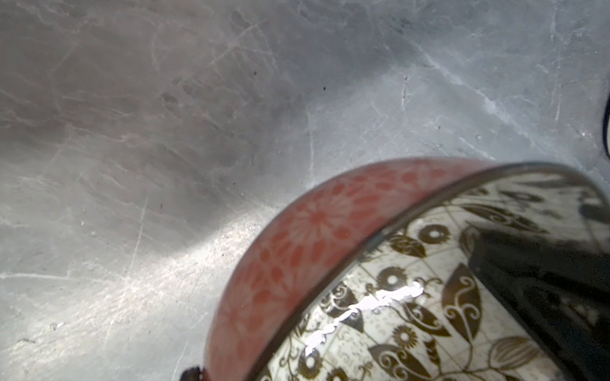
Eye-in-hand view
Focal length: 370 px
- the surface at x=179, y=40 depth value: 16 cm
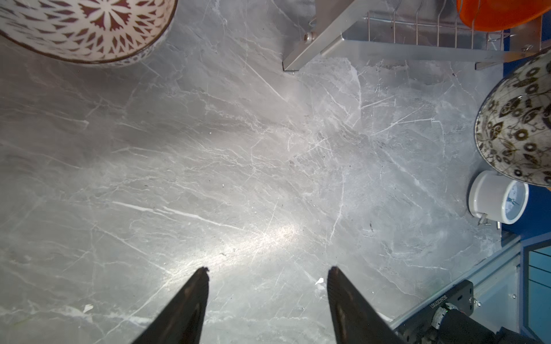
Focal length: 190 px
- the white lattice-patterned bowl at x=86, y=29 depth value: 15 cm
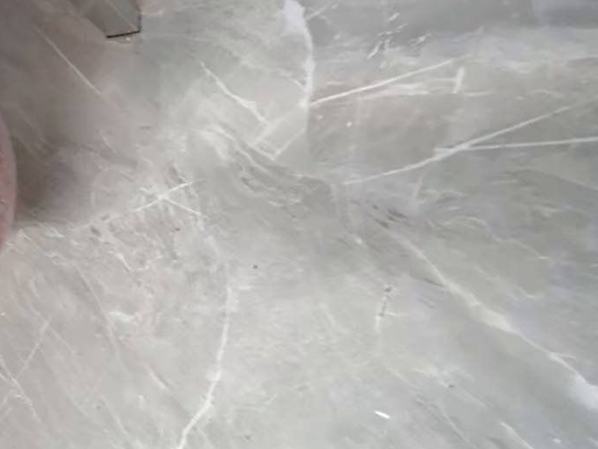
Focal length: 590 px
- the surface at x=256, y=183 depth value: 28 cm
